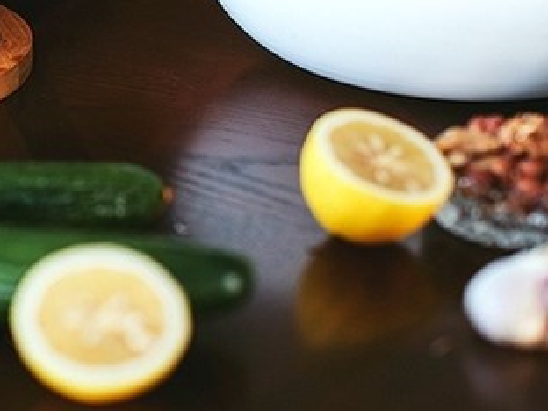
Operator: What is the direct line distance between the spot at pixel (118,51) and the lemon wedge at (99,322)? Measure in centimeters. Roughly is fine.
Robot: About 37 centimeters.
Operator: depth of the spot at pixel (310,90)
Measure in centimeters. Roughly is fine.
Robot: Roughly 113 centimeters.
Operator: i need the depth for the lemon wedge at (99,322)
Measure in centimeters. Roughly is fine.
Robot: That's 83 centimeters.
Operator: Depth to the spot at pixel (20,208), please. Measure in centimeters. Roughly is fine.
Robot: 92 centimeters from the camera.
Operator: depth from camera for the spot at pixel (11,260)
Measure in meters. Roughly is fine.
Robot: Its depth is about 0.86 meters.
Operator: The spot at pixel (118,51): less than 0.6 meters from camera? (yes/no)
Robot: No
